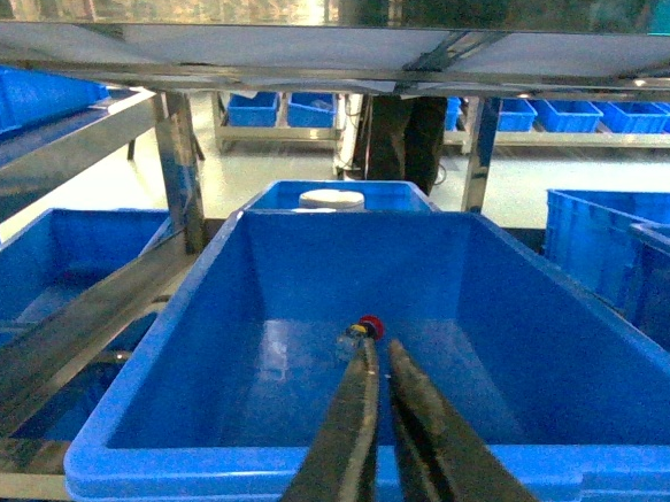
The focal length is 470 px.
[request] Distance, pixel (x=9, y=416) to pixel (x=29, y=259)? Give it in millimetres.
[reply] about 745 mm
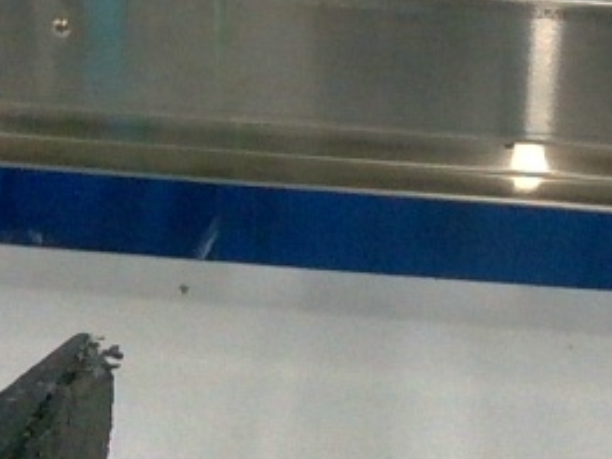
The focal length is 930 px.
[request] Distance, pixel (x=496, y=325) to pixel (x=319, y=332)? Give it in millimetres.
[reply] about 92 mm
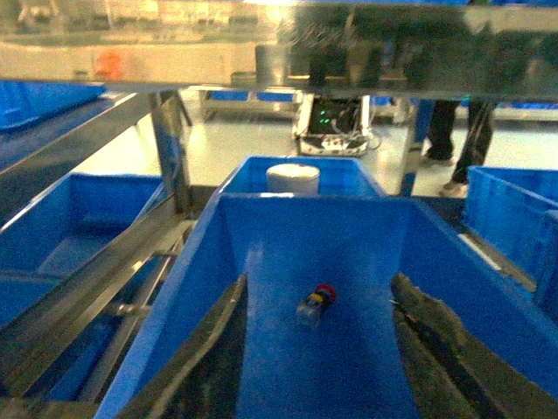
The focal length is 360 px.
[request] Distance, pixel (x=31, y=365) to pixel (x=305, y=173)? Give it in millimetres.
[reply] about 694 mm
